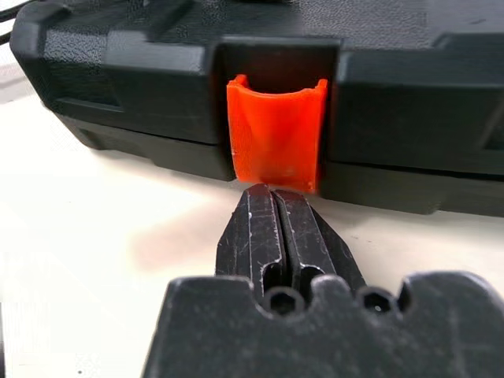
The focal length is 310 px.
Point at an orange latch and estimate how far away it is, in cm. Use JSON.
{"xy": [273, 127], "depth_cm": 8.9}
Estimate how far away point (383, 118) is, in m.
0.08
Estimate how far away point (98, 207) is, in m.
0.13
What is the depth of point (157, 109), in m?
0.11
